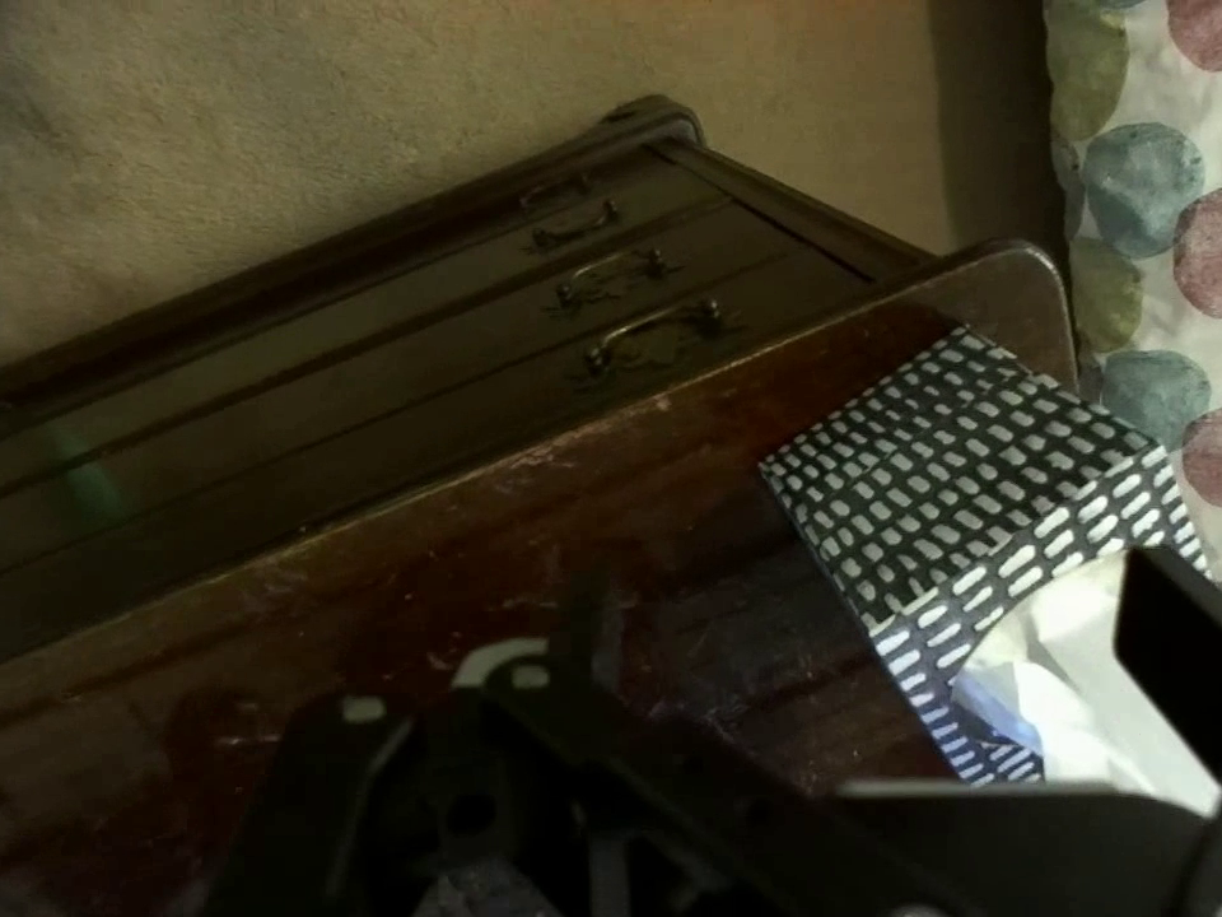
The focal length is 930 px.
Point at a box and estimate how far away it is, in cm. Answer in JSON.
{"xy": [959, 470], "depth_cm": 33.4}
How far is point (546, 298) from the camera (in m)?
0.636
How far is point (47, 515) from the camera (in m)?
0.567
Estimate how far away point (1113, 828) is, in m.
0.093
